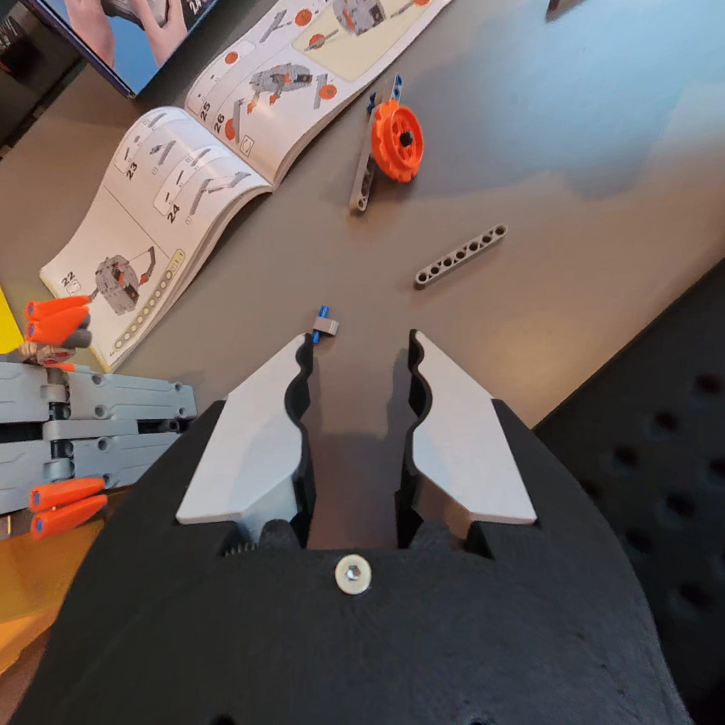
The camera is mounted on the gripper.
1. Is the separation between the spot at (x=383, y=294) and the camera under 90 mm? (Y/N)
N.
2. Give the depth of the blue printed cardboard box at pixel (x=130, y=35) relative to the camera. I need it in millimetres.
218
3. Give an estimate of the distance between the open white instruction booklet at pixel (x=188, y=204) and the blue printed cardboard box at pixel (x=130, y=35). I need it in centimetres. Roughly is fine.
13
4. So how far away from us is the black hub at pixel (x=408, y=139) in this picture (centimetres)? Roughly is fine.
17
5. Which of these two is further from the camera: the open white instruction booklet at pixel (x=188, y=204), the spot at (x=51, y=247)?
spot at (x=51, y=247)
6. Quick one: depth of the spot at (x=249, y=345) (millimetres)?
202
